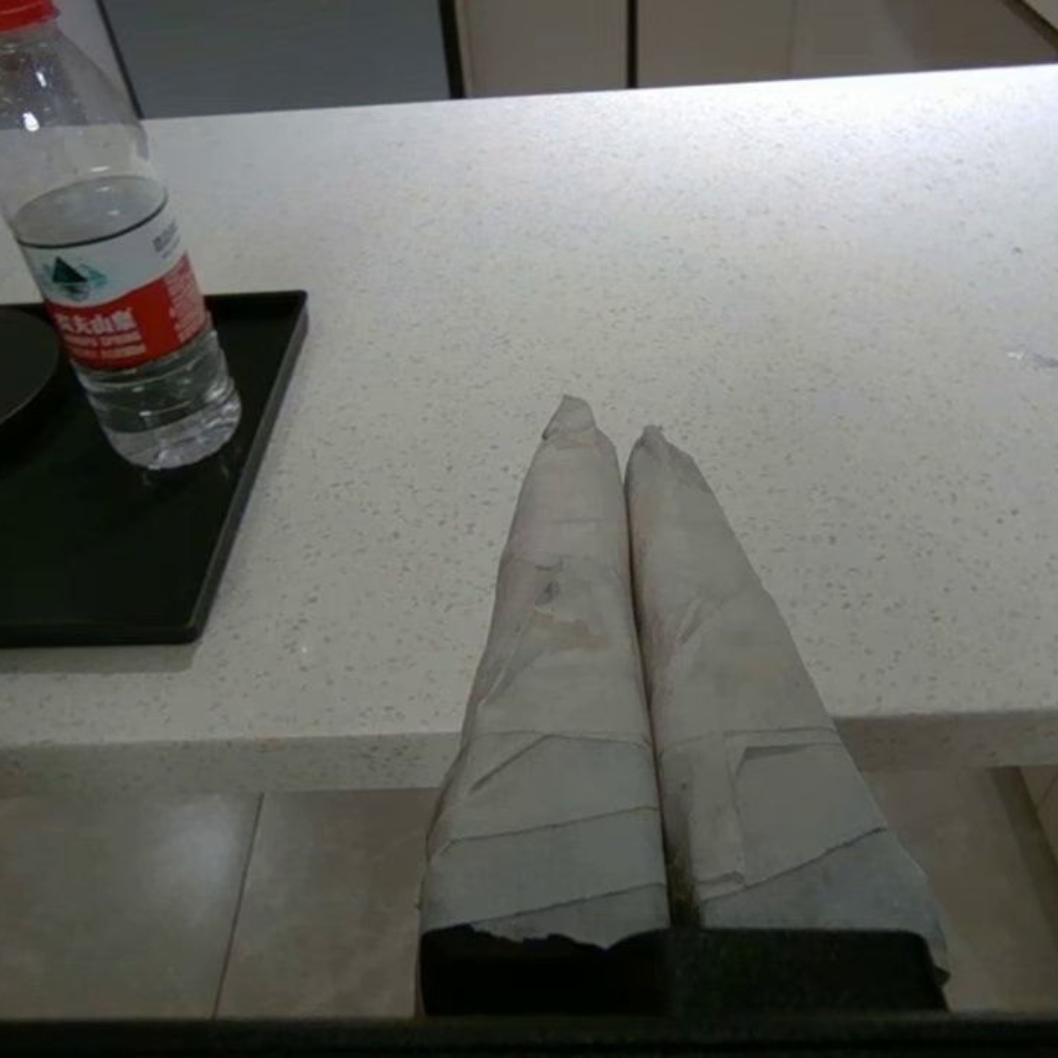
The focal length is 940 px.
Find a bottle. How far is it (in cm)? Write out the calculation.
Position in the image: (60, 141)
Endpoints: (22, 251), (167, 196)
Apparent size = sqrt((167 - 22)**2 + (251 - 196)**2) = 155 px
True size ~ 6.0 cm
Distance = focal length * true size / apparent size = 940 * 6.0 / 155 = 36.4 cm
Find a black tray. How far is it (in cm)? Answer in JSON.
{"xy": [55, 548], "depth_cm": 41.7}
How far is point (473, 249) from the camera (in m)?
0.581
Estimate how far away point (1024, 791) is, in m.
1.172
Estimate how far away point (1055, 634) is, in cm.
35.2
